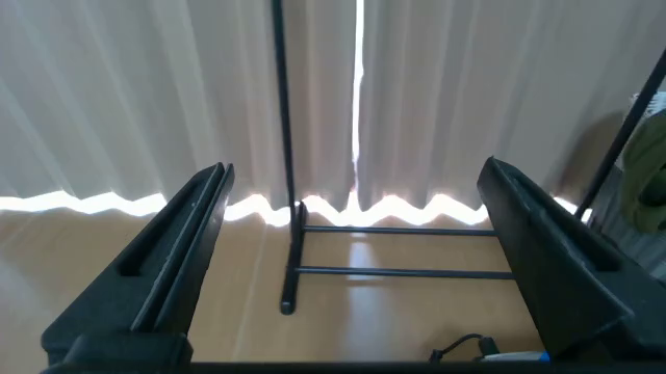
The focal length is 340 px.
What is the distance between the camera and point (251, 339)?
0.80 metres

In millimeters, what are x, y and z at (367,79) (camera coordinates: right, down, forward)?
(97, -260, 850)

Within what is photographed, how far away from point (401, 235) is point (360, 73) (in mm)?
502

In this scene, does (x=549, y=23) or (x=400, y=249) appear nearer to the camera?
(x=549, y=23)

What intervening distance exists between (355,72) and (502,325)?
0.72 m

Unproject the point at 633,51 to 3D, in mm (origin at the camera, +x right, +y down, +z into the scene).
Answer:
(729, -313, 808)

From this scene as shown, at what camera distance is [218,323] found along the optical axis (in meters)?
0.83

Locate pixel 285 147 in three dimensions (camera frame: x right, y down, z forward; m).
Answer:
(-0.100, -0.083, 0.784)

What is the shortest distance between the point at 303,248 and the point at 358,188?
0.25 meters

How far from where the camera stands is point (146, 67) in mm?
876

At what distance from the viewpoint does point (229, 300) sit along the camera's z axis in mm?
879

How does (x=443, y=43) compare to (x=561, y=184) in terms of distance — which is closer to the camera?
(x=443, y=43)

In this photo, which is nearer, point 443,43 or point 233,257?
point 443,43

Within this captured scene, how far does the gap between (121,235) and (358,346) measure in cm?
82.0

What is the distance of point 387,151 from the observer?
1.00 metres

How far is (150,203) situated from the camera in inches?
45.59

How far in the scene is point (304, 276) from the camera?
3.072ft

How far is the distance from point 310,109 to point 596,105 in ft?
2.50

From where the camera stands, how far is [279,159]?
1015mm

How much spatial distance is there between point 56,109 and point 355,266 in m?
0.96

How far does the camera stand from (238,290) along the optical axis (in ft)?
2.97
